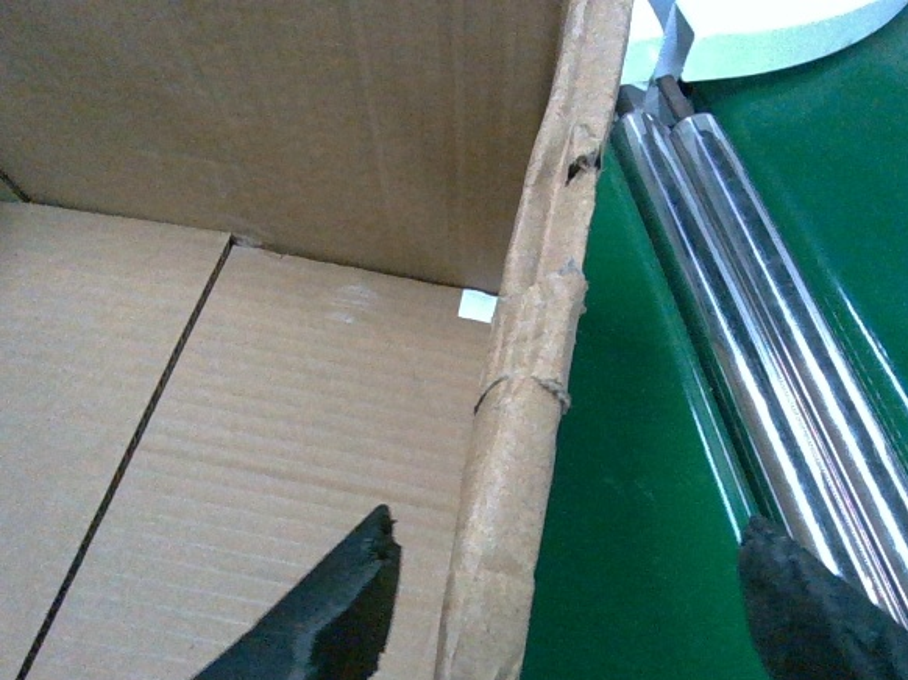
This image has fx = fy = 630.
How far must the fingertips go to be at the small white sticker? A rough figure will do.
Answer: I'd put it at 214 millimetres.
